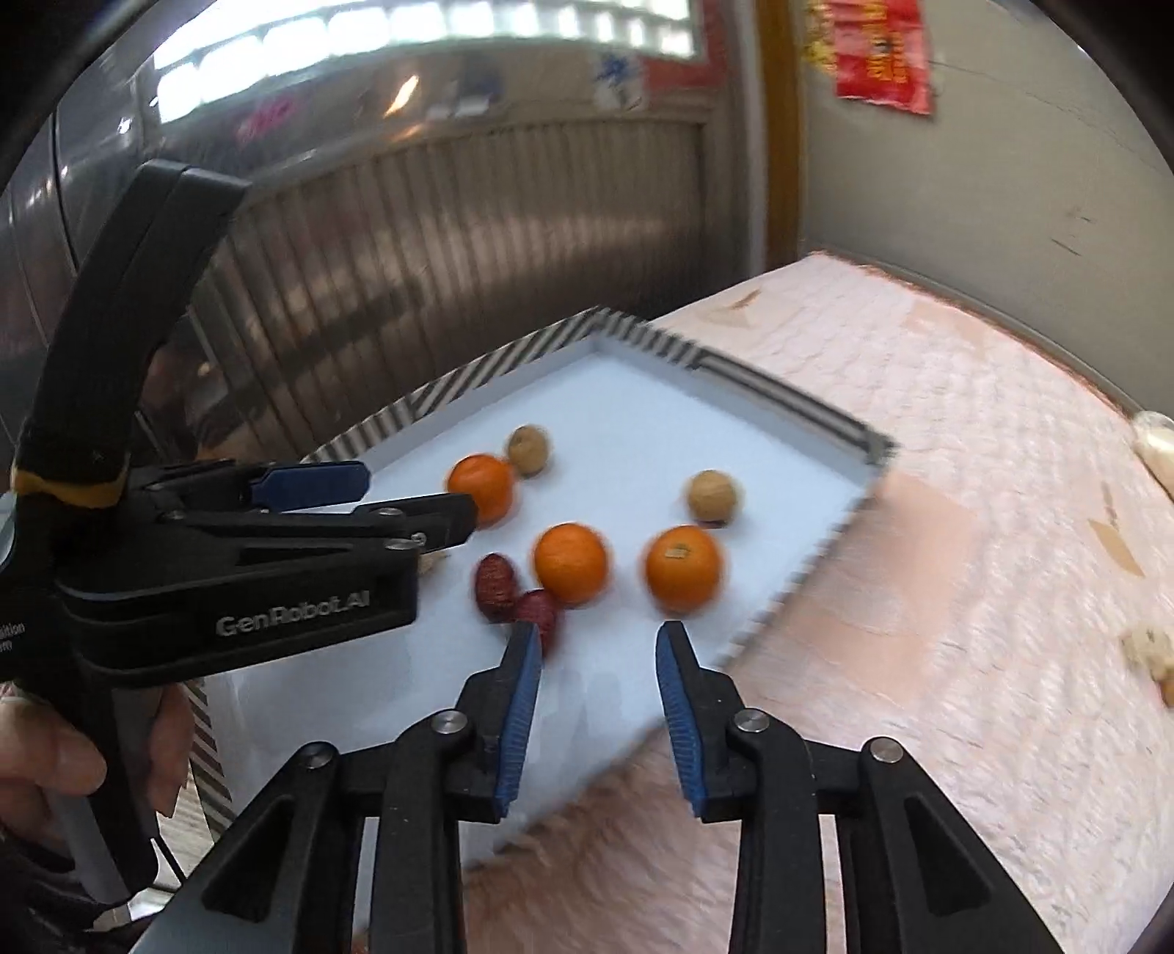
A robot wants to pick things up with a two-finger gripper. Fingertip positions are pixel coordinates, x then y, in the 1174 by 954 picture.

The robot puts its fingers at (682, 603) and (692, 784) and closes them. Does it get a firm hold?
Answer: No

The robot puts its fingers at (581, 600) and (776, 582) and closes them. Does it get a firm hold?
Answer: No

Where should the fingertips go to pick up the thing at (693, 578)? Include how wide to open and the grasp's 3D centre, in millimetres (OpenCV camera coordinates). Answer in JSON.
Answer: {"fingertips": [[679, 520], [681, 669]], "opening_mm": 69, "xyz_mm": [36, 26, 172]}

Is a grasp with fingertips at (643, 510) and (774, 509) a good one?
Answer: Yes

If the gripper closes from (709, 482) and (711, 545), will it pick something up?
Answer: Yes

